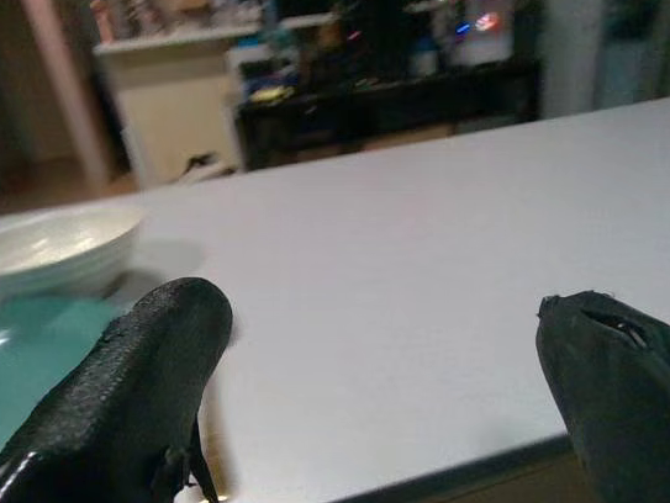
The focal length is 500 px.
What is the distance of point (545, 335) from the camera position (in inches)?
3.90

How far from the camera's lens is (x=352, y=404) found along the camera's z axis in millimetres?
275

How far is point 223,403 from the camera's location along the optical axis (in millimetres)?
287

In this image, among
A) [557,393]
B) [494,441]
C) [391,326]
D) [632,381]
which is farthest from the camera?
[391,326]

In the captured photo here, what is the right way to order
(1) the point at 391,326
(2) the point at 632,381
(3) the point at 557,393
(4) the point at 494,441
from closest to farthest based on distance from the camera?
(2) the point at 632,381 < (3) the point at 557,393 < (4) the point at 494,441 < (1) the point at 391,326

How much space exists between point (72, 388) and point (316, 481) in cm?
19.5

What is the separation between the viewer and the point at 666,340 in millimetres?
70

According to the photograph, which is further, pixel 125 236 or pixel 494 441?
pixel 125 236

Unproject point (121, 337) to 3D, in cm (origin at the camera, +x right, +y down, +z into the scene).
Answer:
(-3.1, 1.2, 7.2)

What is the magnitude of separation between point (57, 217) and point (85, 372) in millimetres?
452

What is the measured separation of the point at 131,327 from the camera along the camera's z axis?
0.075 meters

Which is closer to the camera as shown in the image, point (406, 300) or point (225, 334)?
point (225, 334)

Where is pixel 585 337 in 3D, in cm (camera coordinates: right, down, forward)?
(4.2, 1.4, 8.3)

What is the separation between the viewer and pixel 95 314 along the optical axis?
349mm

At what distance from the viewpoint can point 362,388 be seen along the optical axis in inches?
11.23

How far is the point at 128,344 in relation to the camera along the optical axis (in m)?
0.071

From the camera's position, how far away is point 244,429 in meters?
0.267

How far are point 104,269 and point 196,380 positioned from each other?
1.156 feet

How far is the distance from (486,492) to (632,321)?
0.618 feet

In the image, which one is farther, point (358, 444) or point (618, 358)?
point (358, 444)

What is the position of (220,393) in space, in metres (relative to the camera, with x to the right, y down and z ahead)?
(-0.068, 0.085, 0.296)
